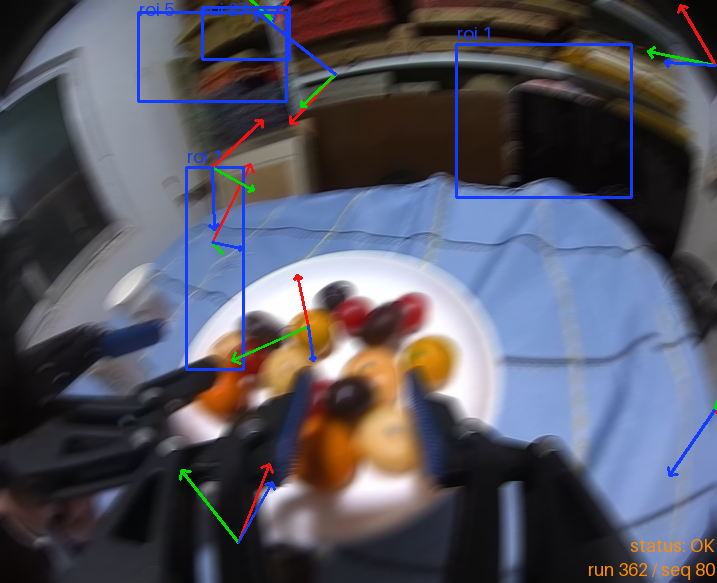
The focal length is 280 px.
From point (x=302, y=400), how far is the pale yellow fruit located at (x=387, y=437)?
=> 6.6 centimeters
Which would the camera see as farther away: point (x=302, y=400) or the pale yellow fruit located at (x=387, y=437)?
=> the pale yellow fruit located at (x=387, y=437)
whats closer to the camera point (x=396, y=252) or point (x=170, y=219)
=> point (x=396, y=252)
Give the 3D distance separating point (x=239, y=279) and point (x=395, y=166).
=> 94.8 centimeters
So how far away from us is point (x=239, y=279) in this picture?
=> 35.2 centimeters
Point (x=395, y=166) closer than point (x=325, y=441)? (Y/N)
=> N
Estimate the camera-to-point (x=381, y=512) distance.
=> 12.5 centimeters
